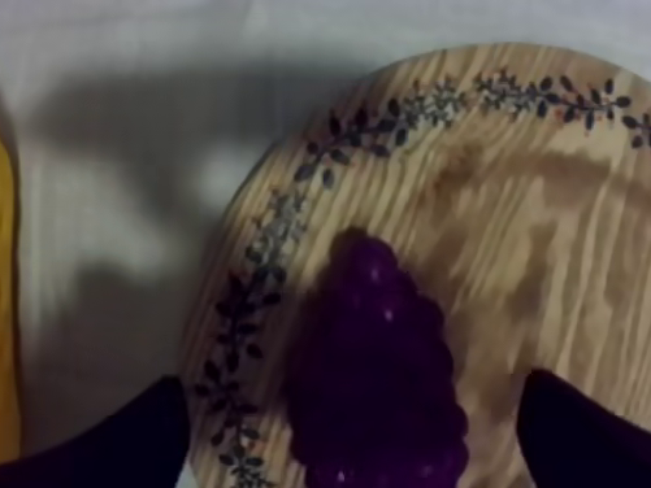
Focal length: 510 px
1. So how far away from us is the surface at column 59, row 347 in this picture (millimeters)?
232
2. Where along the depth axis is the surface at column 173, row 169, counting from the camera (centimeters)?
22.5
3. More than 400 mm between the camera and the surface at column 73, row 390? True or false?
false
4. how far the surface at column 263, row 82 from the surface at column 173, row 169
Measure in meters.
0.058
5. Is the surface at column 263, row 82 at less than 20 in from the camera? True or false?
true
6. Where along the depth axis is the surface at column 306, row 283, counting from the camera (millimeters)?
224
